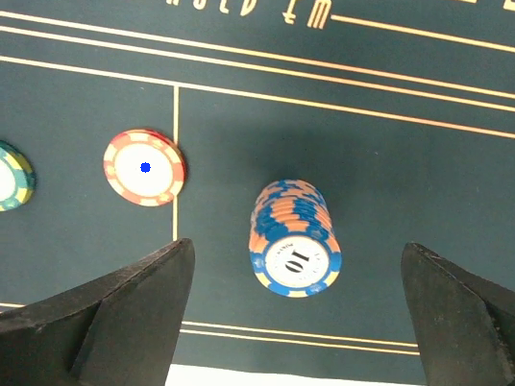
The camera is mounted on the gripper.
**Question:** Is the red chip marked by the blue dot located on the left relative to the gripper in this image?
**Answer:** Yep.

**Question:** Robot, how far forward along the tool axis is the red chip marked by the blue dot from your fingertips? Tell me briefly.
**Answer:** About 0.053 m, forward only.

